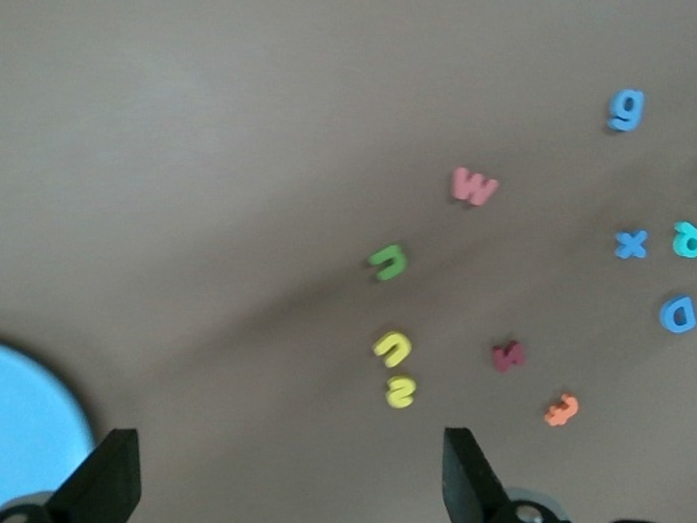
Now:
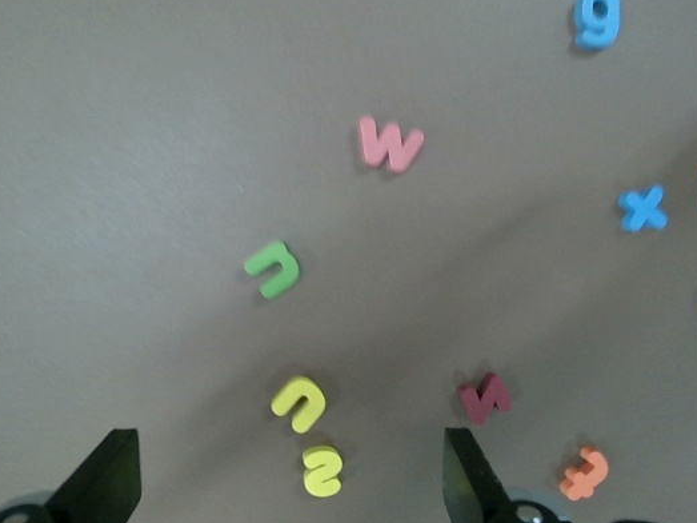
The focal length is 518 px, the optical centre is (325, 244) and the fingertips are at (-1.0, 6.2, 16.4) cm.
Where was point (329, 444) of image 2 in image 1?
[408, 375]
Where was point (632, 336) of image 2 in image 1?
[609, 327]
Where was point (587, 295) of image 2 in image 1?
[584, 297]
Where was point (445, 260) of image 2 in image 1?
[498, 266]
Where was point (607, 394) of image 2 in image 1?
[585, 362]
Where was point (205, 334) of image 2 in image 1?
[338, 299]
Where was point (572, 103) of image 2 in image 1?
[598, 167]
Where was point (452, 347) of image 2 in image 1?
[493, 322]
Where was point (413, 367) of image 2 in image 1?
[467, 332]
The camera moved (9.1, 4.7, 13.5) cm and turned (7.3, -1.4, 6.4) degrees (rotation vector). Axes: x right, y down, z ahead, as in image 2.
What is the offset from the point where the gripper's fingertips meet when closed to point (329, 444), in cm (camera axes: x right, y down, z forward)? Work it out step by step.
Match in image 1: (408, 375)
Lens distortion: small
With the camera's turn undone = (408, 375) rotated by (-7.3, 1.4, -6.4) degrees = (443, 437)
Parallax in x = 443 - 329 = 114 px
Pixels from centre = 443 - 325 = 118 px
Depth = (focal length · move right - pixels from centre · move ahead) / parallax = (518 · 9.1 - 118 · 13.5) / 114 = (4713.8 - 1593) / 114 = 3120.8 / 114 = 27.4 cm
Right of the camera = (x - centre x) · depth / focal length = (329 - 325) · 27.4 / 518 = 0.2 cm
Down from the camera = (y - centre y) · depth / focal length = (444 - 244) · 27.4 / 518 = 10.6 cm
From the fingertips = (right, down, depth) - fingertips = (0.2, 10.6, 27.4) - (-1.0, 6.2, 16.4) = (1.2, 4.4, 11.0) cm
Would closing now pinch that exact spot? no
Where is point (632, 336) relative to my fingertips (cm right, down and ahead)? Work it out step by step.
Match in image 1: (609, 327)
Lens distortion: small
With the camera's turn undone = (609, 327) rotated by (-7.3, 1.4, -6.4) degrees = (645, 363)
Parallax in y = 363 - 336 = 27 px
Pixels from centre = 363 - 244 = 119 px
Depth = (focal length · move down - pixels from centre · move ahead) / parallax = (518 · 4.7 - 119 · 13.5) / 27 = (2434.6 - 1606.5) / 27 = 828.1 / 27 = 30.7 cm
Right of the camera ≈ 18.4 cm
Down from the camera ≈ 5.6 cm
From the fingertips = (right, down, depth) - fingertips = (18.4, 5.6, 30.7) - (-1.0, 6.2, 16.4) = (19.4, -0.6, 14.3) cm
Would closing now pinch that exact spot? no
